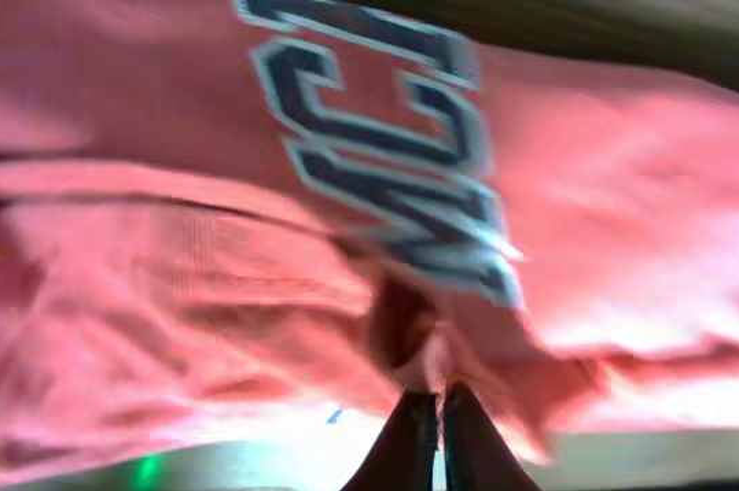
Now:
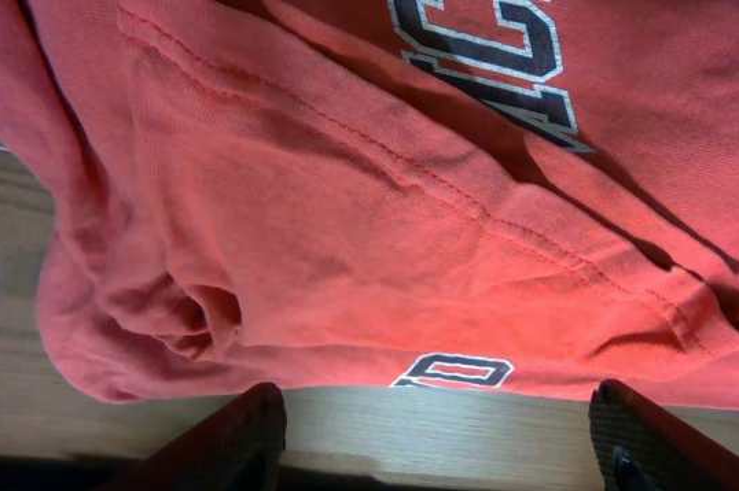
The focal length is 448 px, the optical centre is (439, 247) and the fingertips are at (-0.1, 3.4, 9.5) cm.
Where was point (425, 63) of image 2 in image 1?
[319, 156]
